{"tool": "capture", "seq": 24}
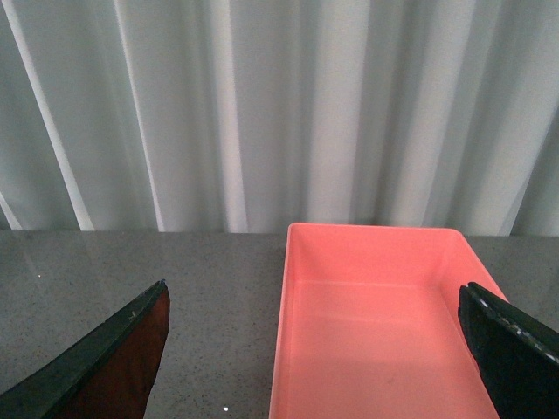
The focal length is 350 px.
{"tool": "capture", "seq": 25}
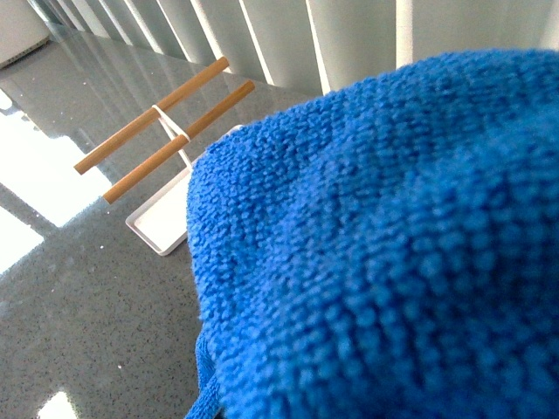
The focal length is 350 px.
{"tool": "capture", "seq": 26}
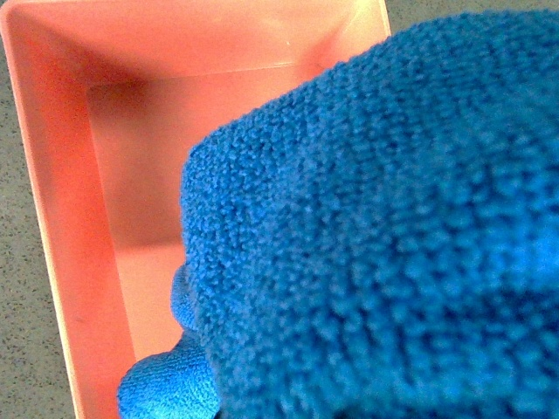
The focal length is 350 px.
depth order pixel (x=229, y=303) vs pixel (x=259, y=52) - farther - pixel (x=259, y=52)
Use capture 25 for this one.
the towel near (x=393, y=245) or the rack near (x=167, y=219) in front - the towel
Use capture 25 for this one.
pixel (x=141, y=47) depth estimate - 98 centimeters
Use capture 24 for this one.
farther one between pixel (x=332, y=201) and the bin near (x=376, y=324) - pixel (x=332, y=201)
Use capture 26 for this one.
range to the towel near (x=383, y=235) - 7 centimeters
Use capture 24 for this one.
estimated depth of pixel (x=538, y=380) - 7 centimeters
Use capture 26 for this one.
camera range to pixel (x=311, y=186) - 7 centimeters
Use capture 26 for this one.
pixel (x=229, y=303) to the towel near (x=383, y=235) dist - 4 centimeters
